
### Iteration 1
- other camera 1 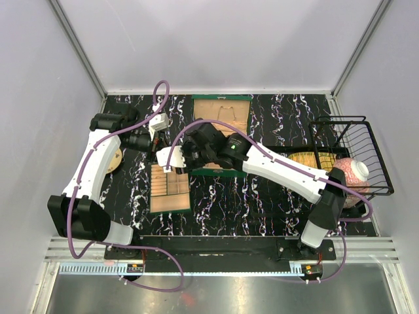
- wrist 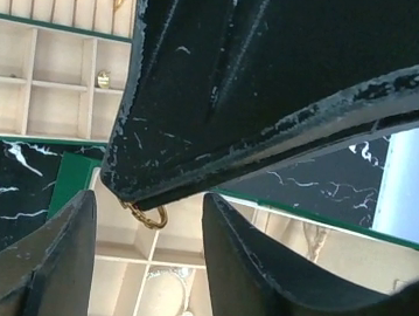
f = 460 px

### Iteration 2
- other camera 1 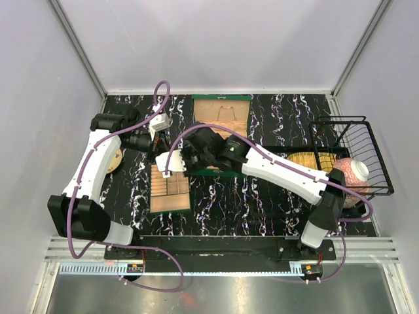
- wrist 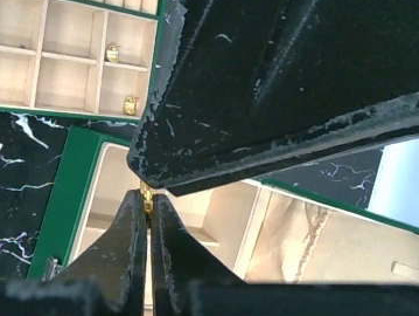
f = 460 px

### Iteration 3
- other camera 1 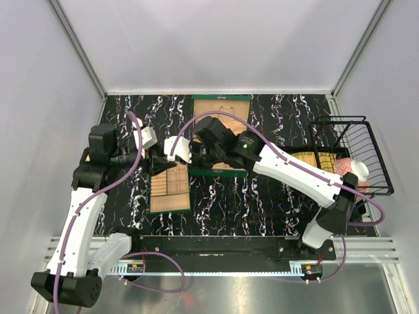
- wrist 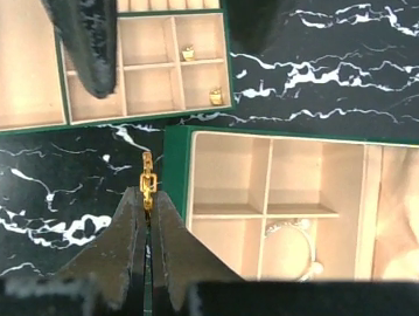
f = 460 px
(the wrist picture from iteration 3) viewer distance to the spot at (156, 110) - 39.9 centimetres
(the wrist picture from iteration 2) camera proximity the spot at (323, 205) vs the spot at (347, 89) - the spot at (347, 89)
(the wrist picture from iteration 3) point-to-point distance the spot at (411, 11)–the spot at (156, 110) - 30.9 centimetres
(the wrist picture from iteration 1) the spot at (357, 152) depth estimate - 60.8 centimetres
